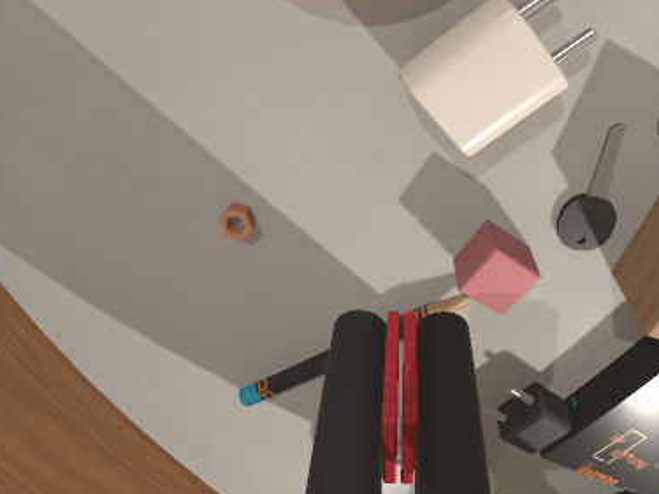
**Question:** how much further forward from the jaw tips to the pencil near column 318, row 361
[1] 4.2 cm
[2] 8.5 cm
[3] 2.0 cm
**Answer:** [2]

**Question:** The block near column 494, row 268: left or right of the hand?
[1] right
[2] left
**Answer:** [1]

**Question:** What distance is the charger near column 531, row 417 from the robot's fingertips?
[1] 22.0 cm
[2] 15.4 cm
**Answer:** [2]

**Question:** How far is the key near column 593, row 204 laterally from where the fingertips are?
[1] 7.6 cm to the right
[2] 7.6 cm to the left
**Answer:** [1]

